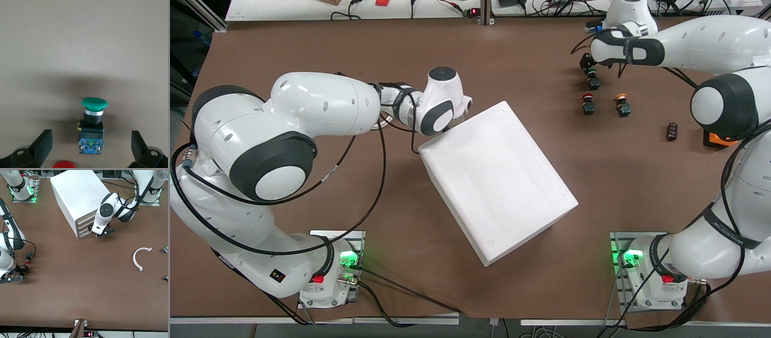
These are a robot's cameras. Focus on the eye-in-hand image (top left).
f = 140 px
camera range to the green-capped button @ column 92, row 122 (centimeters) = 19.2
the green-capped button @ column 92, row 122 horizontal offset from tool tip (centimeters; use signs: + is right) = -0.2
